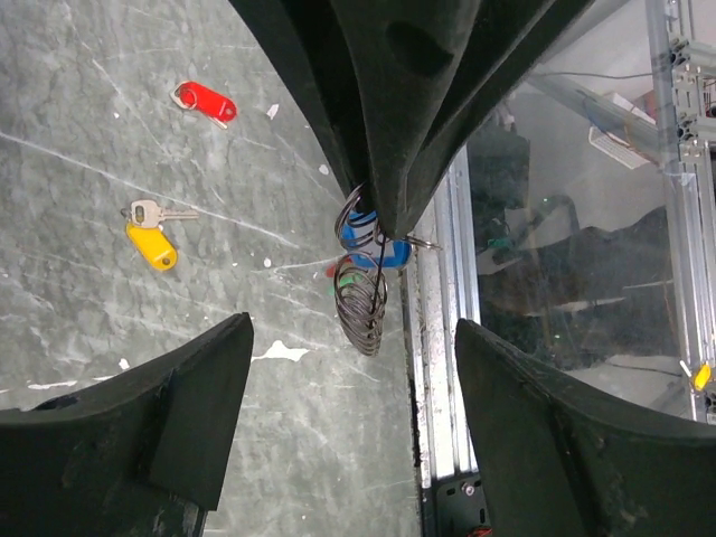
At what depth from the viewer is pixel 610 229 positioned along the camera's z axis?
61.2 cm

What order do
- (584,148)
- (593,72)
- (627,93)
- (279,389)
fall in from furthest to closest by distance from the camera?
1. (593,72)
2. (627,93)
3. (584,148)
4. (279,389)

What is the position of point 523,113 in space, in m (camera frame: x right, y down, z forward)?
(0.214, -0.203, 0.562)

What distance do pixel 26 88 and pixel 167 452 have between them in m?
0.37

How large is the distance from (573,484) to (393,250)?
0.08m

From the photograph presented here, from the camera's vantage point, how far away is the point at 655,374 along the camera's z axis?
62.5 cm

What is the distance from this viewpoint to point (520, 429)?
93 millimetres

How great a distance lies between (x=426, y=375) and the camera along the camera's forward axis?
0.46 meters

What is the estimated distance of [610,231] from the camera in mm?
611

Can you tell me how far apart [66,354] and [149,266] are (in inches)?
3.49

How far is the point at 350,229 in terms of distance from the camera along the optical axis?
0.12 metres

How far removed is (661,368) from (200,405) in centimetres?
72.3

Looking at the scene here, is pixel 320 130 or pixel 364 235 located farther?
pixel 364 235

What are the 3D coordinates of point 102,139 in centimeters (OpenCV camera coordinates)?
(-20.6, -10.7, 35.1)

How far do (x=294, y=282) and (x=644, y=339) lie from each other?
0.52 metres

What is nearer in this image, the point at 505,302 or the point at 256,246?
the point at 256,246

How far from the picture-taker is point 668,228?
2.216ft

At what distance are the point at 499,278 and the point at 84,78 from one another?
0.45 meters

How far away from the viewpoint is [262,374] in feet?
1.28

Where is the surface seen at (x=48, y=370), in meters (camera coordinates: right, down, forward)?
(-0.232, 0.075, 0.326)

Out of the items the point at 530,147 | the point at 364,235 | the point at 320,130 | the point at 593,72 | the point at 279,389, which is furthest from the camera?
the point at 593,72

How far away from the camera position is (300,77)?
7.7cm

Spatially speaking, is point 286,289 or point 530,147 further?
point 530,147
